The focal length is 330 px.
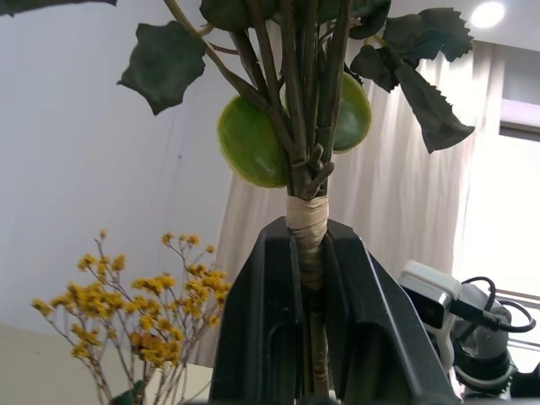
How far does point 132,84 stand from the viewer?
88mm

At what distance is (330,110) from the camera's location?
79 millimetres

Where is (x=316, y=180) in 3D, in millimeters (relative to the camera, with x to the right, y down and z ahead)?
(11, -6, 79)

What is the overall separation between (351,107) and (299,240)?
0.04m

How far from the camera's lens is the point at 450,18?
99mm

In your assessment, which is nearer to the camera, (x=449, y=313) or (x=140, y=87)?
(x=140, y=87)

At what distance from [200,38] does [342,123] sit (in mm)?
45

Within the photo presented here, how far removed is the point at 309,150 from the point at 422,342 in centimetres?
4.7

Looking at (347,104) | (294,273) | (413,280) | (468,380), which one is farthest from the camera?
(468,380)

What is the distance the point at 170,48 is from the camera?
0.09 metres

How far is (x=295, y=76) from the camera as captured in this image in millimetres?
76

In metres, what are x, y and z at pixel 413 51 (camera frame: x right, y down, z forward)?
(0.045, -0.048, 0.104)

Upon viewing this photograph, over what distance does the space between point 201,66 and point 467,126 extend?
0.267ft

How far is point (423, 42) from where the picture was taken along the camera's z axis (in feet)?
0.34

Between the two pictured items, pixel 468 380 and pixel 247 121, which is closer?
pixel 247 121

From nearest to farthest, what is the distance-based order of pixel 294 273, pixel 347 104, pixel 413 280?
1. pixel 294 273
2. pixel 347 104
3. pixel 413 280

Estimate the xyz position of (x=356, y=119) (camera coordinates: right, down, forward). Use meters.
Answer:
(0.025, -0.025, 0.096)

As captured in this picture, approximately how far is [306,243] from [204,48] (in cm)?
5.9

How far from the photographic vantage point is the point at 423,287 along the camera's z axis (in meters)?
0.25

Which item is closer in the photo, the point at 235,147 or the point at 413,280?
the point at 235,147

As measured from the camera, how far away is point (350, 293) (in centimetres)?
6.4

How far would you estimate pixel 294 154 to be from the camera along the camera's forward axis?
3.15 inches

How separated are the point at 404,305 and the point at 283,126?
1.89 inches
